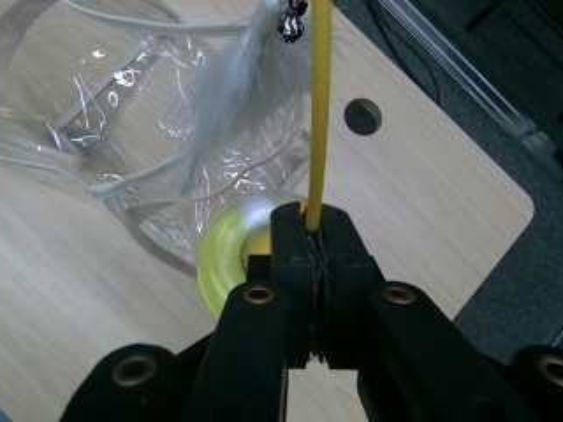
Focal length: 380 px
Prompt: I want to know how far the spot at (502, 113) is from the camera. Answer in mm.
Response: Approx. 1225 millimeters

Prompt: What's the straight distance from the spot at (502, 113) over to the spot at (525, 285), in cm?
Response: Approx. 54.0 centimeters

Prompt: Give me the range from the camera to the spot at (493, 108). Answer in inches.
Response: Approx. 48.2 inches

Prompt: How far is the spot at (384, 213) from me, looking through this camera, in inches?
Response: Approx. 18.5 inches

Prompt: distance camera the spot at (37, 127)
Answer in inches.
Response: Approx. 16.8 inches

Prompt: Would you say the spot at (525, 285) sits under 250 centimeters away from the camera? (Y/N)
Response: Y

